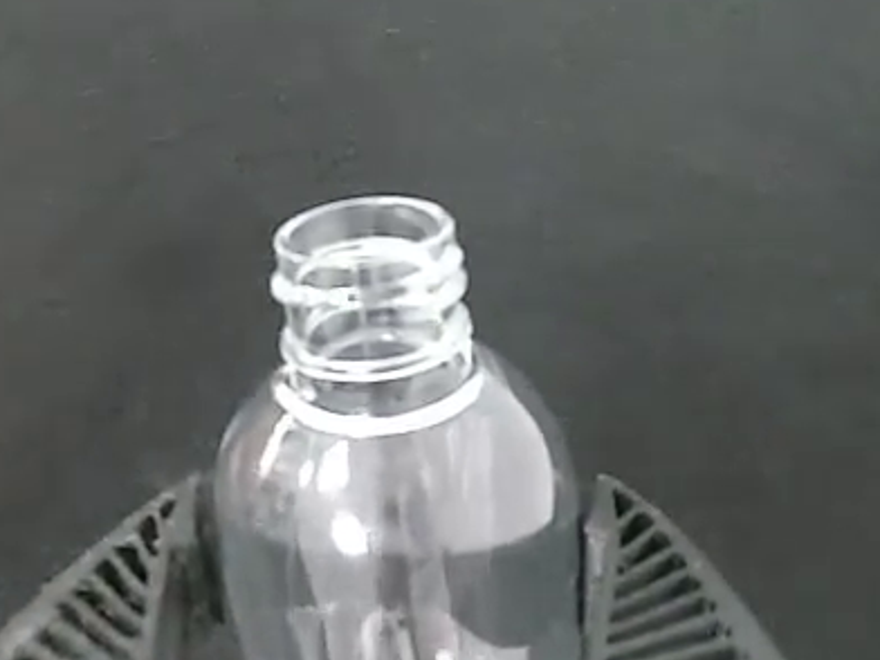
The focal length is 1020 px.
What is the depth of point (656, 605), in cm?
10.6
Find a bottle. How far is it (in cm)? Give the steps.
Location: (396, 492)
Opposite edges: (224, 568), (579, 563)
Apparent span = √((579 - 224)² + (568 - 563)²) = 355 px
True span ≈ 4.2 cm
Distance from the camera = focal length · true span / apparent span = 1020 · 4.2 / 355 = 12.1 cm
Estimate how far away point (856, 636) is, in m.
0.226
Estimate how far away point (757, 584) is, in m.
0.231
